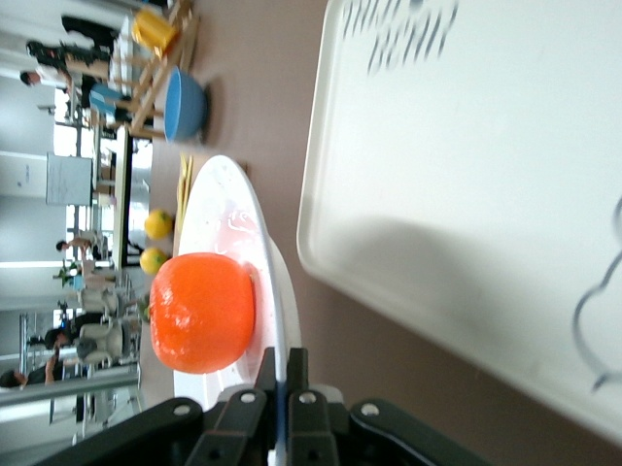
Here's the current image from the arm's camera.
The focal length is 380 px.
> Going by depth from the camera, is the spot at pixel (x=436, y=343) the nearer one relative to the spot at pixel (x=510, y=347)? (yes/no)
no
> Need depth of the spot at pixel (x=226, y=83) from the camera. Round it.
roughly 60 cm
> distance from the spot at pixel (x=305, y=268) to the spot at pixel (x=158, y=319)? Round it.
roughly 19 cm
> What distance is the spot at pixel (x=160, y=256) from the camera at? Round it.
roughly 89 cm
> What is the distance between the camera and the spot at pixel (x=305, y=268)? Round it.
roughly 36 cm
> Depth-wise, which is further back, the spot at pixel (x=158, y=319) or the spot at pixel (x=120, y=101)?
the spot at pixel (x=120, y=101)
